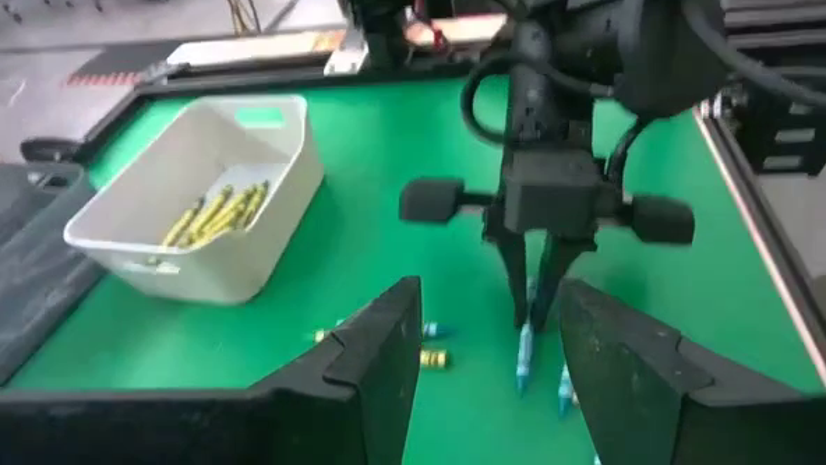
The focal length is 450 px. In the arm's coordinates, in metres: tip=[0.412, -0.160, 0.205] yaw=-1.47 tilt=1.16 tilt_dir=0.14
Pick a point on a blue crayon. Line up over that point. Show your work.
Blue crayon: at (562, 402)
Where the gripper would land: below the picture
Error right in the picture ~ 0.043 m
Error up in the picture ~ 0.059 m
Picture right, in the arm's axes = (cos(yaw), sin(yaw)) = (cos(-1.47), sin(-1.47)) = (0.101, -0.995)
Picture up, in the arm's axes = (-sin(yaw), cos(yaw)) = (0.995, 0.101)
Move = error right * picture right + error up * picture up = 0.043 * (0.101, -0.995) + 0.059 * (0.995, 0.101) = (0.063, -0.037) m
New position = tip + move = (0.412, -0.160) + (0.063, -0.037) = (0.475, -0.197) m
Distance to move = sqrt(0.063**2 + (-0.037)**2) = 0.073 m
Lined up before moving (within 0.02 m)? 0.073 >= 0.02, so no
